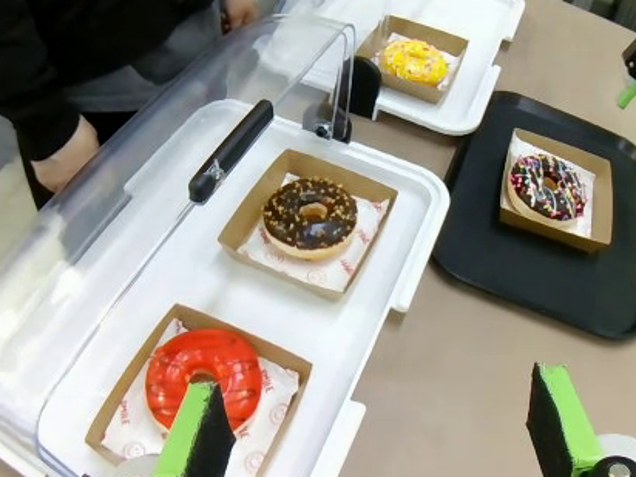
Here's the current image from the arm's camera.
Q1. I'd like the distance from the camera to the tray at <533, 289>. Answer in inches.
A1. 21.1

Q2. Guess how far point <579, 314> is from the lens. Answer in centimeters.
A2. 52.0

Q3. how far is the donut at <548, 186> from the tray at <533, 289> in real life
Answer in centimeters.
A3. 12.8

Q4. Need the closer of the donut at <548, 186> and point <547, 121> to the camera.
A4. donut at <548, 186>

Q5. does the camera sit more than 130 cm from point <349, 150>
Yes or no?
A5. No

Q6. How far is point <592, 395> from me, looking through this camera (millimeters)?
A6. 465

